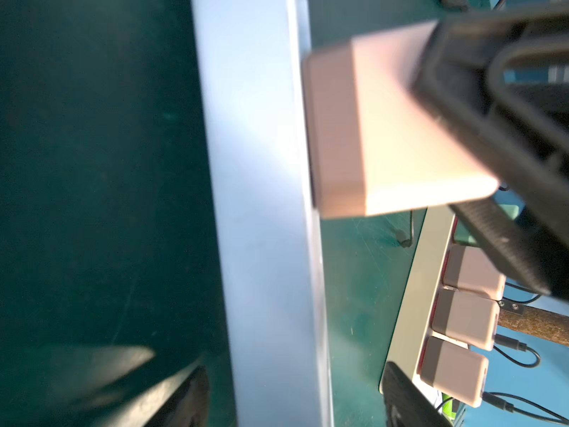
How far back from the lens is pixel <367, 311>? About 19.2cm from the camera.
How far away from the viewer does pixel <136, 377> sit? Estimated at 8.6cm.
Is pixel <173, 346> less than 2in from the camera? No
